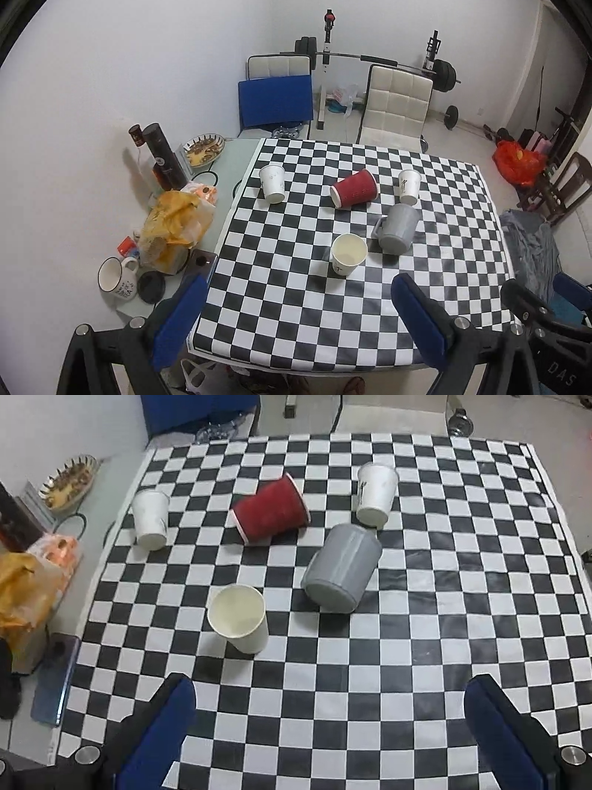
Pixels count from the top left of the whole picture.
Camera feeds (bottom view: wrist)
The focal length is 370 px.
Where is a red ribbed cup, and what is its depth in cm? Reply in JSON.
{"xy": [270, 516], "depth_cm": 59.5}
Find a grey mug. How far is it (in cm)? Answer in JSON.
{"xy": [340, 566], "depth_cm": 51.8}
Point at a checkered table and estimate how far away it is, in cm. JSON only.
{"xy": [392, 708], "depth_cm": 49.1}
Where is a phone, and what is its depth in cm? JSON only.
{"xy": [54, 686], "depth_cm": 49.4}
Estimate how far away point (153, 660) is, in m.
0.530
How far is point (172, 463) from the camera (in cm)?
76.5
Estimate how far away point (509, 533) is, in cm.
64.4
